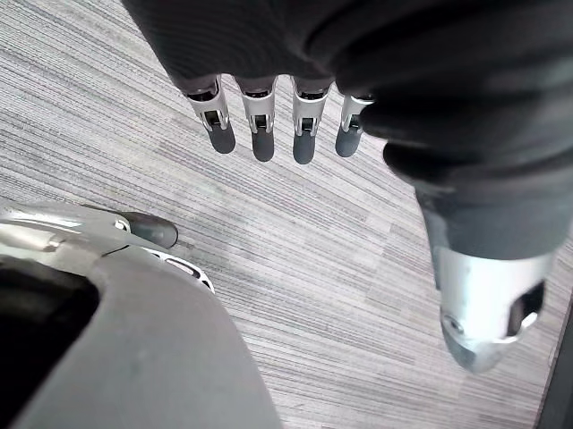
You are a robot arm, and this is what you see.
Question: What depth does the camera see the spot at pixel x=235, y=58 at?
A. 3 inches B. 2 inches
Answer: A. 3 inches

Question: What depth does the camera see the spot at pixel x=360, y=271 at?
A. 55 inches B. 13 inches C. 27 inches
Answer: C. 27 inches

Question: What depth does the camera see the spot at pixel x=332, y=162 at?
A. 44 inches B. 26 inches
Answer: B. 26 inches

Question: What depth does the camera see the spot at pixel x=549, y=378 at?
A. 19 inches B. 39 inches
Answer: B. 39 inches

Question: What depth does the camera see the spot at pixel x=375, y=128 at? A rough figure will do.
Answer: 3 inches

